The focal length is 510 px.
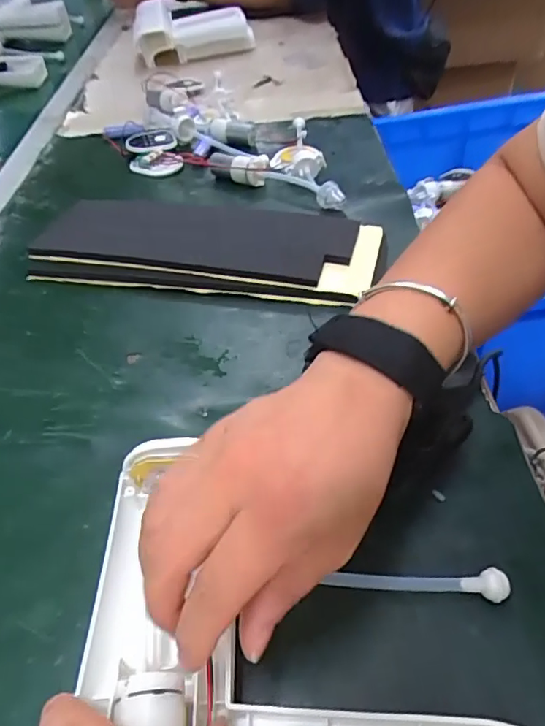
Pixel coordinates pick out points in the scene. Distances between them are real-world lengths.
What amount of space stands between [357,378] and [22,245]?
39.1cm

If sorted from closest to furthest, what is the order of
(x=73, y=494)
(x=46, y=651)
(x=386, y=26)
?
(x=46, y=651), (x=73, y=494), (x=386, y=26)

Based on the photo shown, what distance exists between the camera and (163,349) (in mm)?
380

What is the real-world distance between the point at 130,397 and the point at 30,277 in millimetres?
178

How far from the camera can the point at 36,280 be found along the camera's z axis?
442 millimetres

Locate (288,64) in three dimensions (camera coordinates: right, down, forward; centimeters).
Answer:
(2.6, -48.1, 82.7)

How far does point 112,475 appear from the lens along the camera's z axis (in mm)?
301

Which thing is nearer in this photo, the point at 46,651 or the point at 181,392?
the point at 46,651

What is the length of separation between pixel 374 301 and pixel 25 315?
0.969 ft

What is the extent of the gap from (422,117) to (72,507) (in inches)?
28.27

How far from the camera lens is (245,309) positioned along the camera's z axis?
40.5cm

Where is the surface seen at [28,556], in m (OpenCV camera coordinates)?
(-0.130, 0.103, 0.274)

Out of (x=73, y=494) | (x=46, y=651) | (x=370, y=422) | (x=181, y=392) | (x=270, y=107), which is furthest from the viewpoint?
(x=270, y=107)

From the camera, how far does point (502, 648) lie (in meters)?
0.231

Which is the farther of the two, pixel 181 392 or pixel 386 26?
pixel 386 26

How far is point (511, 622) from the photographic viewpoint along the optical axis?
0.235 m

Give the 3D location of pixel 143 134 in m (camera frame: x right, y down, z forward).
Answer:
(-0.155, -0.275, 0.619)

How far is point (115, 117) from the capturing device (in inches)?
27.61

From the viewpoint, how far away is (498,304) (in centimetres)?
28.5

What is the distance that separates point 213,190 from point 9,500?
366mm

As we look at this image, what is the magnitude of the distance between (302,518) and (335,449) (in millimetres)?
31

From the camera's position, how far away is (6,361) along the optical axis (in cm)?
37.5
